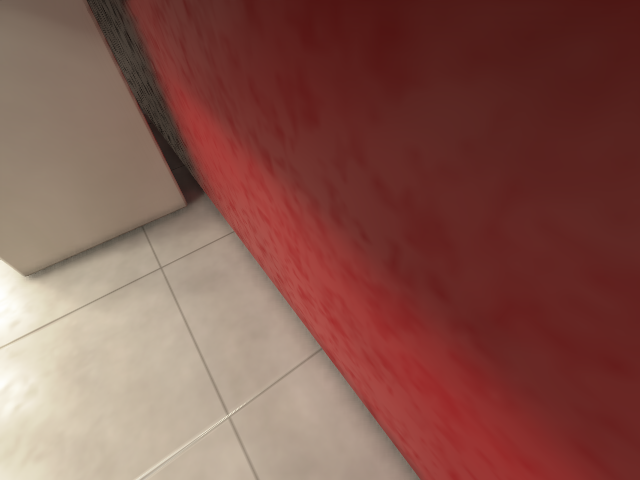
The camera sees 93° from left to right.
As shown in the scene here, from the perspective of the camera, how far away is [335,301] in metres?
0.433

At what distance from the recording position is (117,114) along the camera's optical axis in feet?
2.433

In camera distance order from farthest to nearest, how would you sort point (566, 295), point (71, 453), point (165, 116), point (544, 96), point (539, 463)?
1. point (165, 116)
2. point (71, 453)
3. point (539, 463)
4. point (566, 295)
5. point (544, 96)

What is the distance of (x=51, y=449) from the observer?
0.564 m

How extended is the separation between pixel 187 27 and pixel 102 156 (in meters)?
0.535

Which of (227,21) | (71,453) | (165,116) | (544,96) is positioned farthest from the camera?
(165,116)

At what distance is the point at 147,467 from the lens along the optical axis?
53.8cm

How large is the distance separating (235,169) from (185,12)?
9.10 inches

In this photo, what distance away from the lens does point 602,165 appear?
109mm

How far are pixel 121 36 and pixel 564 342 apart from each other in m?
1.279

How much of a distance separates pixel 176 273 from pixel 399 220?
75.6 cm

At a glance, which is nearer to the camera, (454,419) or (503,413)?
(503,413)

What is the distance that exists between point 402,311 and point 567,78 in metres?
0.216

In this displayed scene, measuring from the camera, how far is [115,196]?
85.1 cm

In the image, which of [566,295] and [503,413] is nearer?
[566,295]

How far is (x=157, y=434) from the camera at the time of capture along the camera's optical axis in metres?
0.571

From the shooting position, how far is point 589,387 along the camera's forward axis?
0.513ft

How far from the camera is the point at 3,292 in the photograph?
81.1 cm

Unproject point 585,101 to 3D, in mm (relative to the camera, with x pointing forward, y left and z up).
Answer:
(104, -91, 47)

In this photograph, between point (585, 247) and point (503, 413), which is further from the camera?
point (503, 413)

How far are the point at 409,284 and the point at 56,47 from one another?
825 millimetres

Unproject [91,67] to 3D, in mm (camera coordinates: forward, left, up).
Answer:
(664, 498, 376)

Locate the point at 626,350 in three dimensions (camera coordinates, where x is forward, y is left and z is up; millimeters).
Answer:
(132, -133, -48)
